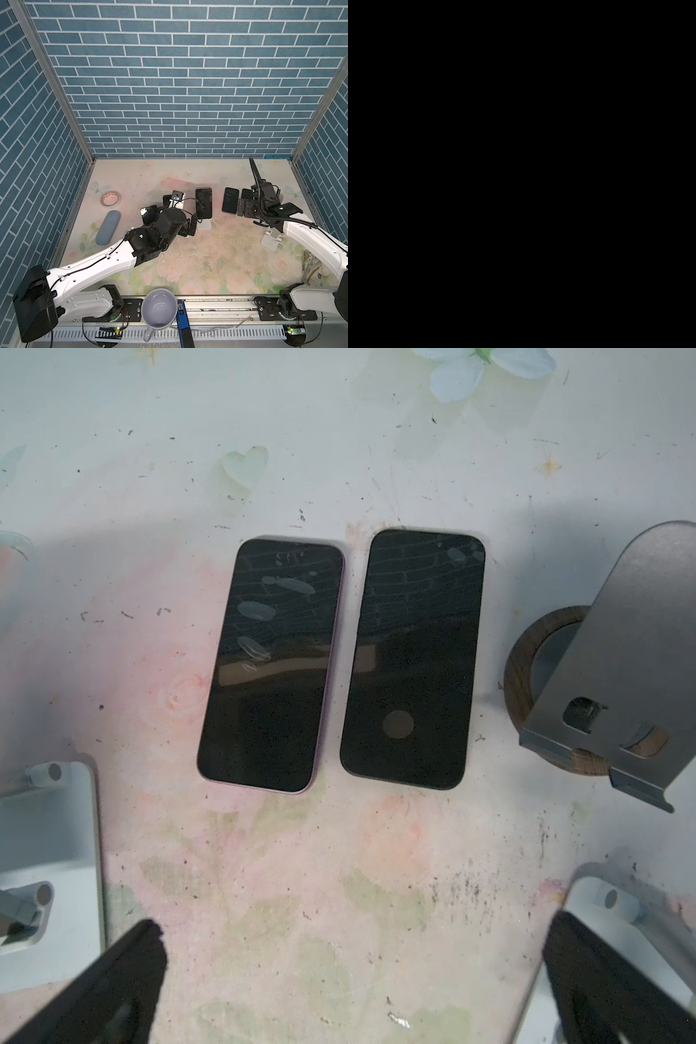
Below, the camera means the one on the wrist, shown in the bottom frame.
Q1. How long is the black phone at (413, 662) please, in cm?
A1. 14.8 cm.

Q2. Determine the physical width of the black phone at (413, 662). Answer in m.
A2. 0.071 m.

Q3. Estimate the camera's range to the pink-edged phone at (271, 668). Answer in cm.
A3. 23.9 cm.

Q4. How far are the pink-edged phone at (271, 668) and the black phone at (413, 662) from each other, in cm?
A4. 8.6 cm.

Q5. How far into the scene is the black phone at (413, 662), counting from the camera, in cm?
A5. 23.4 cm.

